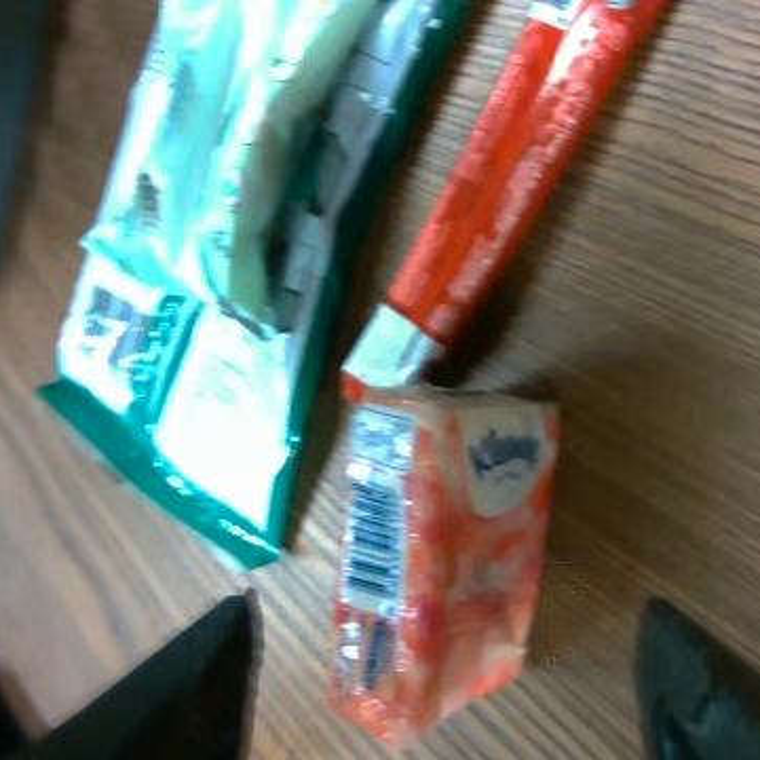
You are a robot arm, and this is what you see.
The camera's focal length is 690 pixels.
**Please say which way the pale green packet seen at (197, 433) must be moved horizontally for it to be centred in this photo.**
right

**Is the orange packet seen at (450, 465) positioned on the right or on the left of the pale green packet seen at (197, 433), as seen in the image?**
right

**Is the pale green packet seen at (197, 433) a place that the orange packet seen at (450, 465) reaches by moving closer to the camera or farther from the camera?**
farther

